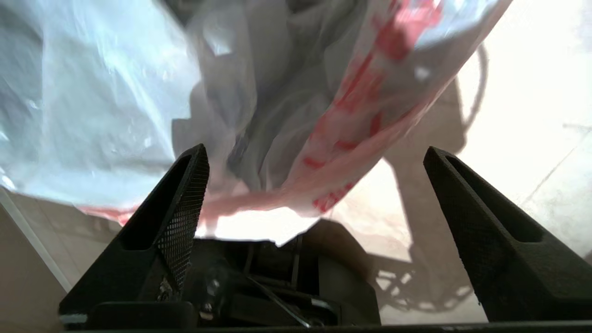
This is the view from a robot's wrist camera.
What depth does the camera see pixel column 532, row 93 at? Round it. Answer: roughly 0.34 m
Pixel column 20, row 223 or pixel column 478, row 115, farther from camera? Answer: pixel column 20, row 223
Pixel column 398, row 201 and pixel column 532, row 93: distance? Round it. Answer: roughly 0.22 m
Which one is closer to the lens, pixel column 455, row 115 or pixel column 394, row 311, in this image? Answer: pixel column 455, row 115
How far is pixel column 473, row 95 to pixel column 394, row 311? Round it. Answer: roughly 0.52 m
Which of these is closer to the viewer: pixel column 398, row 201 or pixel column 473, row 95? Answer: pixel column 473, row 95
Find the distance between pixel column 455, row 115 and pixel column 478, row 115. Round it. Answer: roughly 0.03 m
